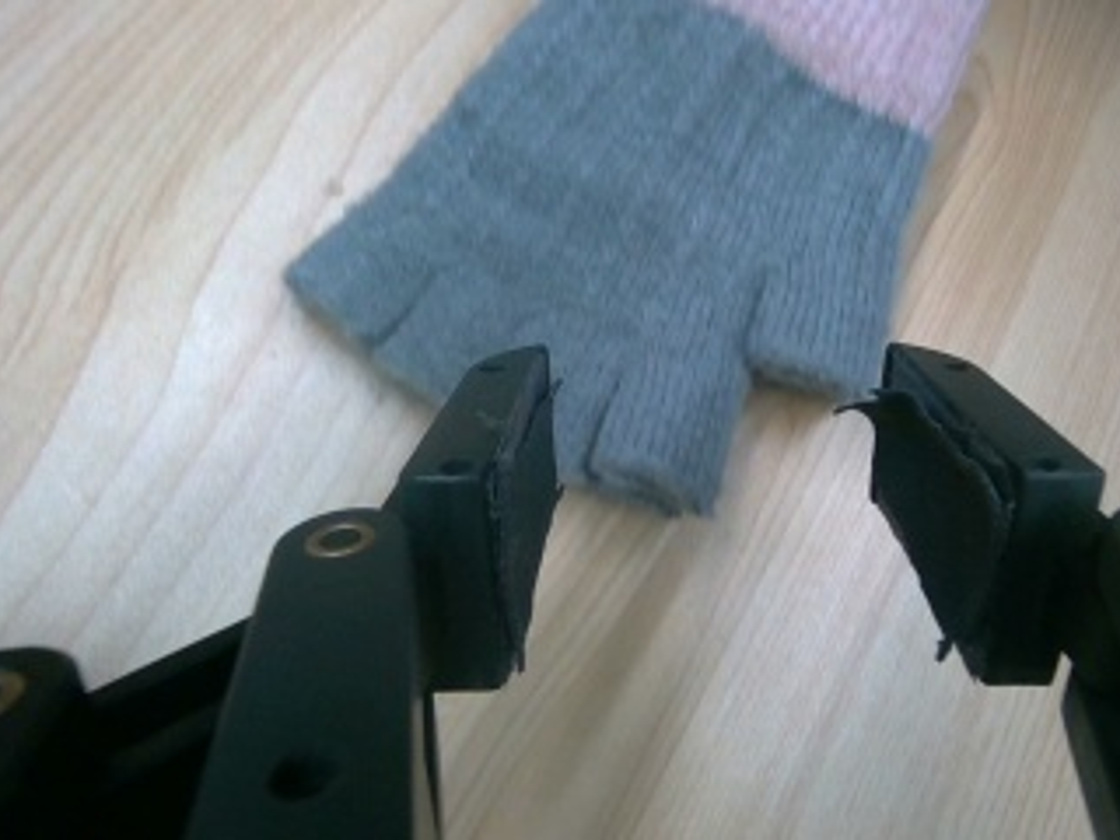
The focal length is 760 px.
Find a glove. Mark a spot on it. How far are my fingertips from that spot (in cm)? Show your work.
Where the fingertips would meet: pixel (702, 387), depth: about 10.8 cm
Glove: pixel (645, 211), depth: about 16.9 cm
Forward = object depth - fingertip depth = 16.9 - 10.8 = 6.1 cm
Right of the fingertips: about -1.0 cm
Down from the fingertips: about -4.2 cm
Total distance = sqrt(forward^2 + right^2 + down^2) = sqrt(6.1^2 + (-1.0)^2 + (-4.2)^2) = 7.5 cm
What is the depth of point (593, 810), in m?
0.142
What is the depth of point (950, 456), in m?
0.090
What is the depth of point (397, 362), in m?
0.155
